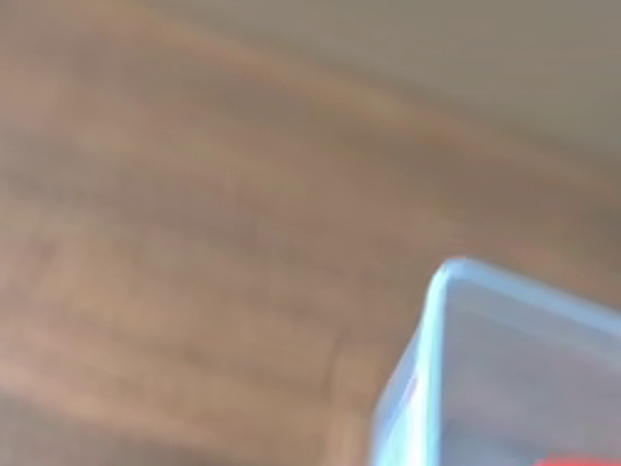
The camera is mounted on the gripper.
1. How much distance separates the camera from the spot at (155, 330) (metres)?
0.425 metres
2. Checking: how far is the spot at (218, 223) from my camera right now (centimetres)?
49.6 centimetres
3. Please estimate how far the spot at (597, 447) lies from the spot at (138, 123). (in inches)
13.3 inches
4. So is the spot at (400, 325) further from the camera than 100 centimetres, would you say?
nope
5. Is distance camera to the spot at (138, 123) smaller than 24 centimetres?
nope
